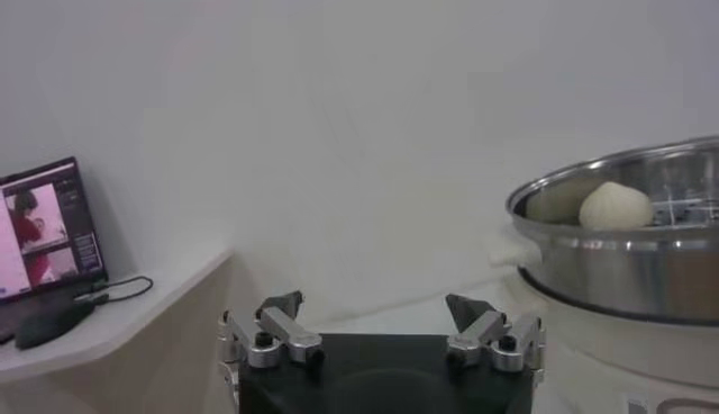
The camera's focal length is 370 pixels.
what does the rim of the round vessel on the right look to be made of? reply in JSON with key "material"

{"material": "metal"}

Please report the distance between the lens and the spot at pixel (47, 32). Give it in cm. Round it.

From the viewpoint of this photo, the spot at pixel (47, 32) is 71 cm away.

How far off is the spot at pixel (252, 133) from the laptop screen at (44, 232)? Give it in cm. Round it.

The straight-line distance between the laptop screen at (44, 232) and the spot at pixel (252, 133) is 46 cm.

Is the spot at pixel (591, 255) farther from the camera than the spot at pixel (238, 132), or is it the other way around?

Of the spot at pixel (591, 255) and the spot at pixel (238, 132), the more remote from the camera is the spot at pixel (238, 132).

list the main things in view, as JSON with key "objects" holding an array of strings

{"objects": ["lit screen", "black mouse-like object", "black cable", "white shelf", "gripper fingers", "steamer pot", "white bun", "white wall"]}

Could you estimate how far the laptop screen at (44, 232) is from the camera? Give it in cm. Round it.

The laptop screen at (44, 232) is at a depth of 73 cm.

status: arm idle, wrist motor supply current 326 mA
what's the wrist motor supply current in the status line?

The wrist motor supply current is 326 mA.

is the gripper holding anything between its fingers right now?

No, there's nothing between the fingers.

